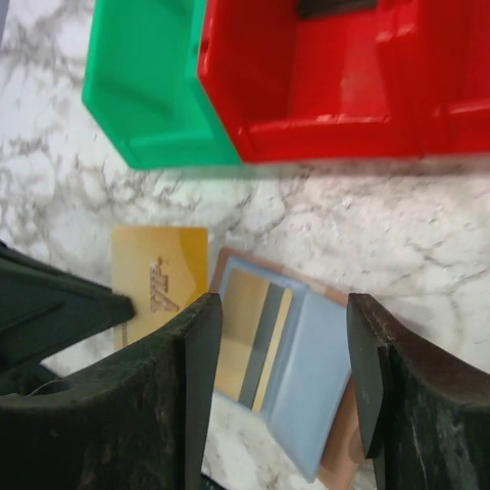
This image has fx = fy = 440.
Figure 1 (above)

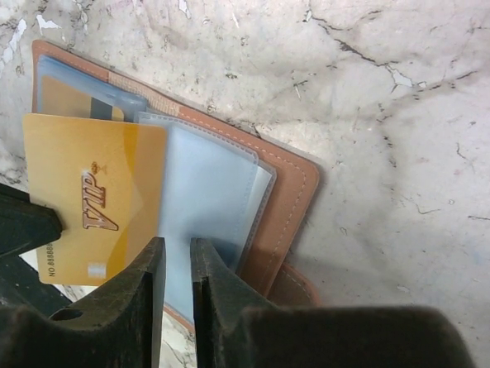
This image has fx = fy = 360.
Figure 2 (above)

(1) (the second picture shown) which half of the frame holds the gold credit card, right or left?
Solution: left
